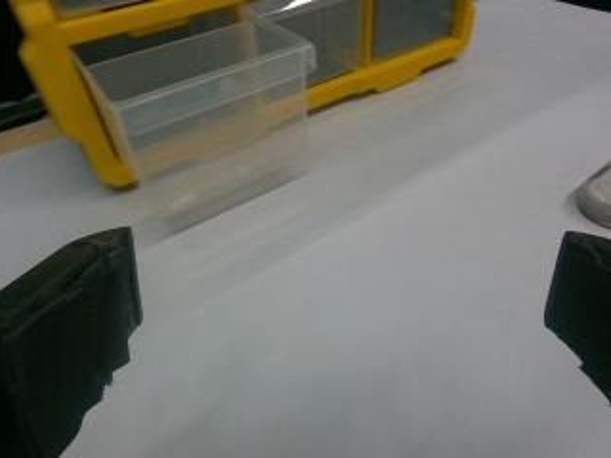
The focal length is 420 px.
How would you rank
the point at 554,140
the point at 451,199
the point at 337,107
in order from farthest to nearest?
the point at 337,107, the point at 554,140, the point at 451,199

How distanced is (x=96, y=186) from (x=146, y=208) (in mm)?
59

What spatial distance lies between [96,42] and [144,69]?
3.4 cm

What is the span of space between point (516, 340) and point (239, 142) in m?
0.191

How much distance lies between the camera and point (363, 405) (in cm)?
19.4

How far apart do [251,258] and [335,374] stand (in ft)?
0.306

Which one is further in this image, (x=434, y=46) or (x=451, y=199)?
(x=434, y=46)

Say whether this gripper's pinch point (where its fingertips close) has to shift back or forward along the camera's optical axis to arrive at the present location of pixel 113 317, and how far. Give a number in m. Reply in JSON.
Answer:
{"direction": "back", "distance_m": 0.038}

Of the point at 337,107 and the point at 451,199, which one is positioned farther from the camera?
the point at 337,107

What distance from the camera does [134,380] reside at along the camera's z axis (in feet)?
0.686

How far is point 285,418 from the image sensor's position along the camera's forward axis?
192 millimetres

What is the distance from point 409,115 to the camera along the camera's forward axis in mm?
377

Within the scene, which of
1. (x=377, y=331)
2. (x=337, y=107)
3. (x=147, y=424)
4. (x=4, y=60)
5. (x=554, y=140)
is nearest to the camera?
(x=147, y=424)

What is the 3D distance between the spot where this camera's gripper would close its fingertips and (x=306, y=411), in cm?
11.2

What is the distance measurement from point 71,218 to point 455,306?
0.885 feet

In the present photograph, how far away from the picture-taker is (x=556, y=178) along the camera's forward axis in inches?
11.90

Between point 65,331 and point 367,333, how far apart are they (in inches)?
6.94

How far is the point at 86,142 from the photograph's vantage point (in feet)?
0.918

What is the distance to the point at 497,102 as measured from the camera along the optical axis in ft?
1.267

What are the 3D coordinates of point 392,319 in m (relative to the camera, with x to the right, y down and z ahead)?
(0.047, 0.049, 0.226)

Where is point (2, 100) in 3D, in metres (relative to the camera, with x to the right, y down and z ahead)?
(-0.964, -0.411, 1.306)

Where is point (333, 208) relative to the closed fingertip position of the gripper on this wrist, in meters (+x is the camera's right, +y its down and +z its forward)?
(0.010, -0.022, 0.180)

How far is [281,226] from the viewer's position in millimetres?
284

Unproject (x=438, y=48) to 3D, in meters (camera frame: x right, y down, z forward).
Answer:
(0.136, -0.185, 0.423)

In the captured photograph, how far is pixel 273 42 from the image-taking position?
0.271 metres

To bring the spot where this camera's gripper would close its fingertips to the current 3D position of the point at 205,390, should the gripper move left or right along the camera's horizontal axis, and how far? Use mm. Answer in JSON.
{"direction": "left", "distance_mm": 58}

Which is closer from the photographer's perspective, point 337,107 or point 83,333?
point 83,333
